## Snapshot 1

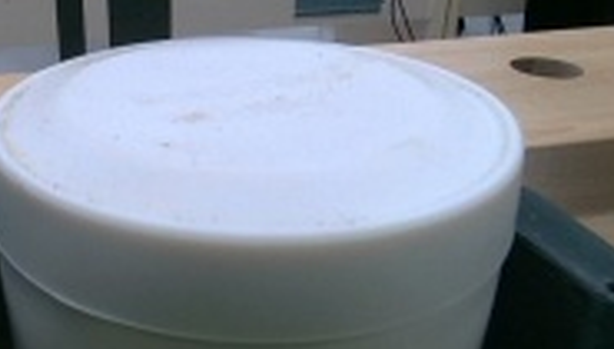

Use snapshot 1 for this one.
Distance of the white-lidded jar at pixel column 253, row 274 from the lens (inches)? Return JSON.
{"answer_in": 2.3}
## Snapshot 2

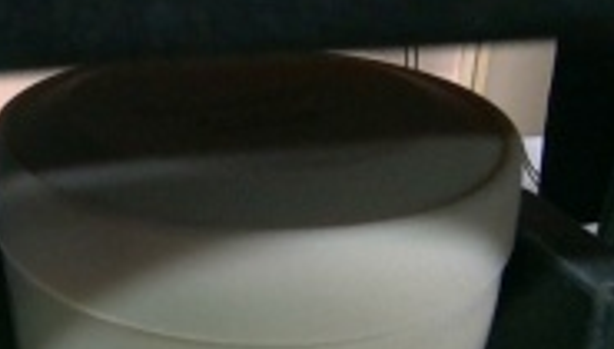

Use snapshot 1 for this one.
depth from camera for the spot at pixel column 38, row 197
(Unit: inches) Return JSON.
{"answer_in": 2.4}
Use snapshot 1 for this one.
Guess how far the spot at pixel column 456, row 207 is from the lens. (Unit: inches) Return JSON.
{"answer_in": 2.6}
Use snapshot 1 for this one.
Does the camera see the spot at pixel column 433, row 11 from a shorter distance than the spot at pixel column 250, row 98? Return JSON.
{"answer": false}
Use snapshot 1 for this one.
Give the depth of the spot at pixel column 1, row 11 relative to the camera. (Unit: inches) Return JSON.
{"answer_in": 53.0}
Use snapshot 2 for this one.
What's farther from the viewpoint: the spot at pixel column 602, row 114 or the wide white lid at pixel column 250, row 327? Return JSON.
{"answer": "spot at pixel column 602, row 114"}
